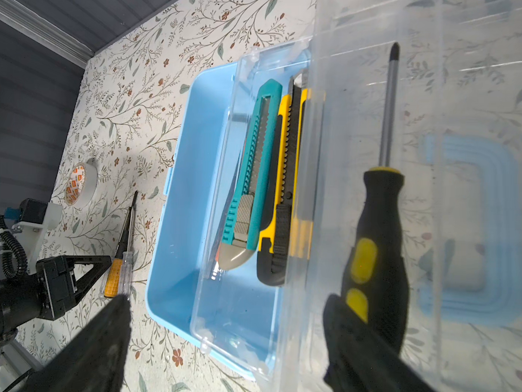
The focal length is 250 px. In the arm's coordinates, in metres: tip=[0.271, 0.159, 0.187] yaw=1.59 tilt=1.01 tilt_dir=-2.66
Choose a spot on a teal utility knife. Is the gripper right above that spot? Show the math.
Teal utility knife: at (241, 229)
Going straight down, the gripper lands at: (338, 289)
Gap right in the picture ≈ -0.045 m
Gap up in the picture ≈ 0.043 m
Picture right, in the arm's axes = (cos(yaw), sin(yaw)) = (cos(1.59), sin(1.59)) = (-0.019, 1.000)
Picture up, in the arm's axes = (-sin(yaw), cos(yaw)) = (-1.000, -0.019)
Move = gap right × picture right + gap up × picture up = -0.045 × (-0.019, 1.000) + 0.043 × (-1.000, -0.019) = (-0.042, -0.046) m
Goal = tip + move = (0.271, 0.159) + (-0.042, -0.046) = (0.229, 0.113) m
Distance to move = √((-0.042)² + (-0.046)²) = 0.062 m
Lined up (within 0.02 m)? 0.062 ≥ 0.02, so no
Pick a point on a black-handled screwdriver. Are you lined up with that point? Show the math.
Black-handled screwdriver: at (375, 284)
Going straight down, the gripper lands at: (338, 289)
Gap right in the picture ≈ 0.046 m
Gap up in the picture ≈ 0.007 m
Picture right, in the arm's axes = (cos(yaw), sin(yaw)) = (cos(1.59), sin(1.59)) = (-0.019, 1.000)
Picture up, in the arm's axes = (-sin(yaw), cos(yaw)) = (-1.000, -0.019)
Move = gap right × picture right + gap up × picture up = 0.046 × (-0.019, 1.000) + 0.007 × (-1.000, -0.019) = (-0.008, 0.046) m
Goal = tip + move = (0.271, 0.159) + (-0.008, 0.046) = (0.263, 0.205) m
Distance to move = √((-0.008)² + 0.046²) = 0.047 m
Lined up (within 0.02 m)? 0.047 ≥ 0.02, so no
